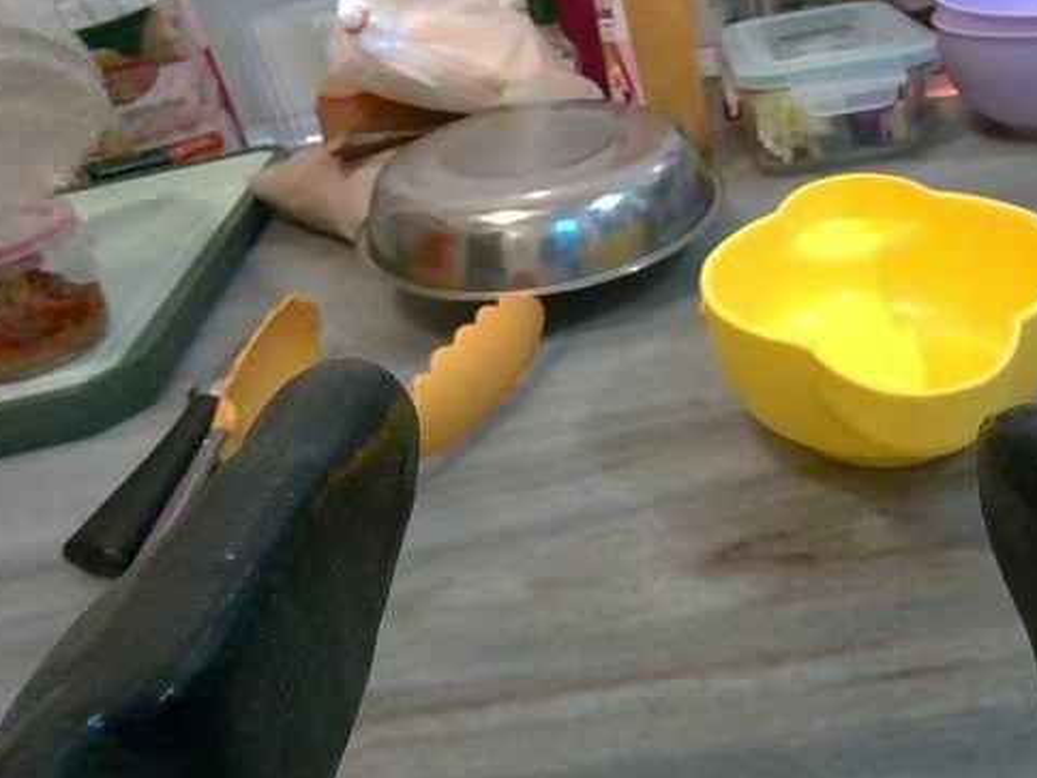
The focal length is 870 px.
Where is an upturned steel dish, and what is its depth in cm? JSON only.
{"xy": [540, 200], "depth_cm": 36.4}
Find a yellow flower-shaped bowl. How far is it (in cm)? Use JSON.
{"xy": [885, 309], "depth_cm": 30.4}
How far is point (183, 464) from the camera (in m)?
0.299
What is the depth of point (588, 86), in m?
0.485
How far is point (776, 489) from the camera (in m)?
0.257
